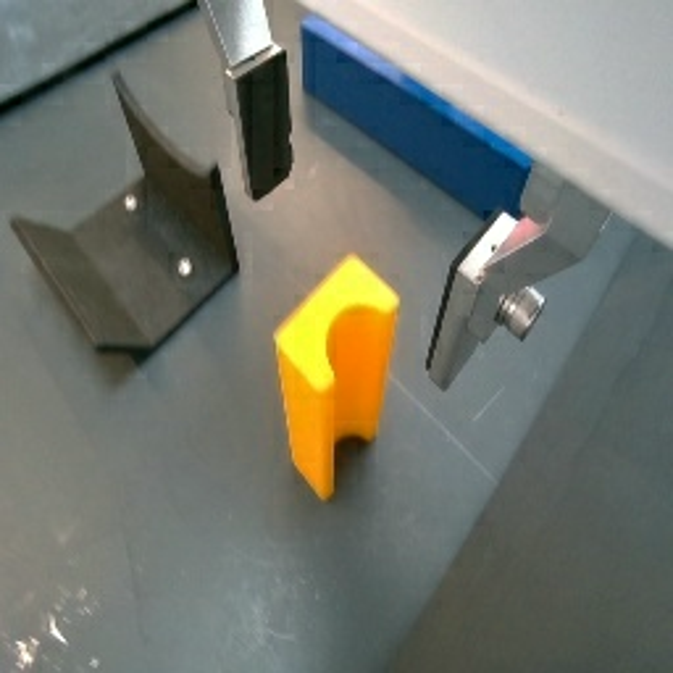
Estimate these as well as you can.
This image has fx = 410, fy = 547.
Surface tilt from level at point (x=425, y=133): 90 deg
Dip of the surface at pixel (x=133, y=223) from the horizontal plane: 1 deg
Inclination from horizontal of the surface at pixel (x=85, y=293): 51 deg
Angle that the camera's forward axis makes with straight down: 34 deg
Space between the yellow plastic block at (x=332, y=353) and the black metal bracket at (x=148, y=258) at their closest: 111 mm
